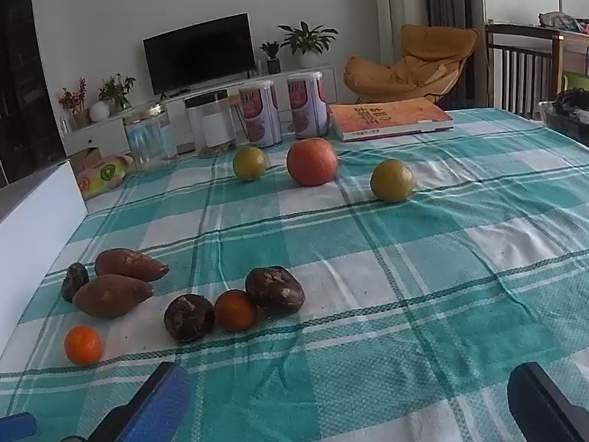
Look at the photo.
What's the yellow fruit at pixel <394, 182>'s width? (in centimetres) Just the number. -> 4.8
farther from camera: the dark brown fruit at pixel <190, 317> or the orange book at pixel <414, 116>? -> orange book
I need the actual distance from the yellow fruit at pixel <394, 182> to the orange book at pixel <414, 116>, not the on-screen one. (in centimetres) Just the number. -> 30.9
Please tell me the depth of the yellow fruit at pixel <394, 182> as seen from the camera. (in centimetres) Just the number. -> 40.2
